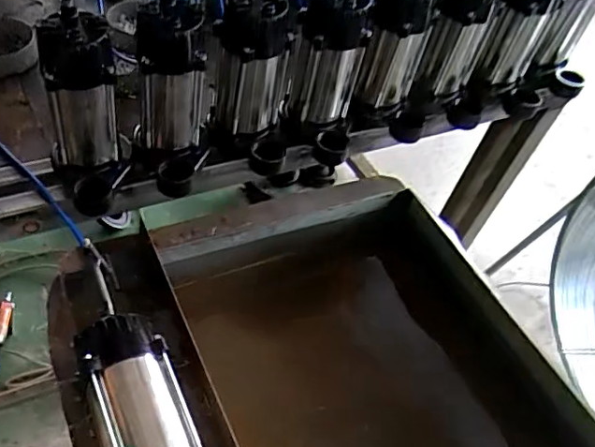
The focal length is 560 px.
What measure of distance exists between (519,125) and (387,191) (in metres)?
0.570

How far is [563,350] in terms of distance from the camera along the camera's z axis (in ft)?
4.245

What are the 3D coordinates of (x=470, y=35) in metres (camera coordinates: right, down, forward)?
(0.280, -0.310, 0.990)

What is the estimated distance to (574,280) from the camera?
131.0cm

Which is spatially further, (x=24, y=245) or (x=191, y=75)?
(x=24, y=245)

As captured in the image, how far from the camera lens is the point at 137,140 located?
2.813 feet

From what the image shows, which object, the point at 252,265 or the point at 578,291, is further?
the point at 578,291

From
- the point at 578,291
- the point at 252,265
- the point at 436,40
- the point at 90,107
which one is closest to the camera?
the point at 90,107

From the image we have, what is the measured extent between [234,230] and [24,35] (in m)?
0.580

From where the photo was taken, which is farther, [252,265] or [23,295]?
[23,295]

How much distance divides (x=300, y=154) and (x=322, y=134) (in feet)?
0.195

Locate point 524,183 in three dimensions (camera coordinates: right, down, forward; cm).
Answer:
(84.2, -14.7, 225.4)

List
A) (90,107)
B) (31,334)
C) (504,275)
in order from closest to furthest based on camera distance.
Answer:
(90,107) < (31,334) < (504,275)

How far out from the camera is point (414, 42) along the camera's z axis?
0.926 m

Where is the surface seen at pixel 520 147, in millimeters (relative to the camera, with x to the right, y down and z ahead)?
(497, -169, 1355)

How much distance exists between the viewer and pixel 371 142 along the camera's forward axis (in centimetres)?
102.9

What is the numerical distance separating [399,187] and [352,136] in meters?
0.121

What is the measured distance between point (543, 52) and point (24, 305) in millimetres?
1398

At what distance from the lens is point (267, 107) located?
2.978 feet

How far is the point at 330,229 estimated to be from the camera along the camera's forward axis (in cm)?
89.9

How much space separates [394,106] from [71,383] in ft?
2.293

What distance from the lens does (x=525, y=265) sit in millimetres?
1940

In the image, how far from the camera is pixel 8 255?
1.569 meters
